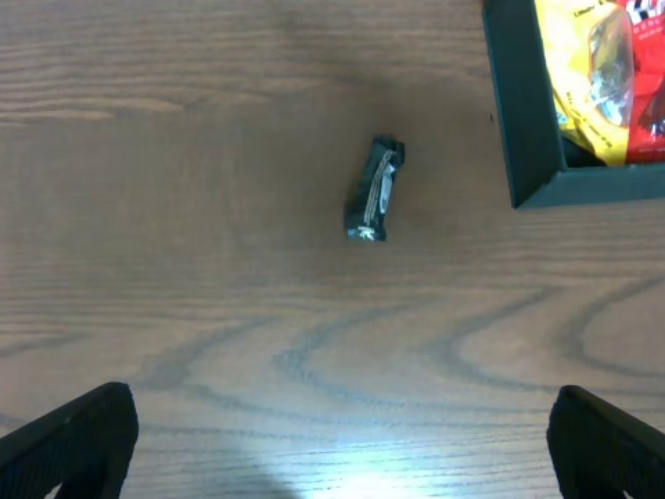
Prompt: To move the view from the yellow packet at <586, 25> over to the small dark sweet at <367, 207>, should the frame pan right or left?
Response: left

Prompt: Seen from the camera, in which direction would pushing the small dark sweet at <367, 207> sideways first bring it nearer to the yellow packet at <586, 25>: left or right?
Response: right

